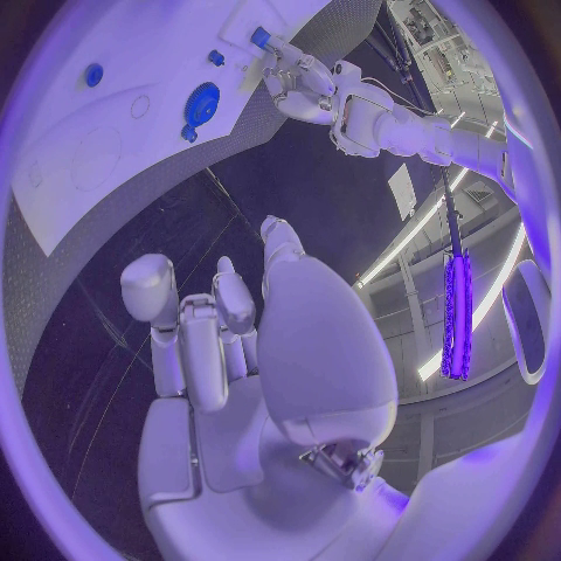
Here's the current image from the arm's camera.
Point <152, 248> further away than point <346, 260>? Yes or no?
No.
Find the depth of point <160, 138>. Reply in plain English.
Point <160, 138> appears at a camera distance of 15 cm.
Point <354, 263> farther than point <182, 286> by? Reply in plain English.
Along the depth axis, point <354, 263> lies beyond point <182, 286> by 41 cm.
Now find how far point <354, 263> is from point <385, 327>. Reply in plain English.
The direct distance between point <385, 327> and point <354, 263> works out to 213 cm.
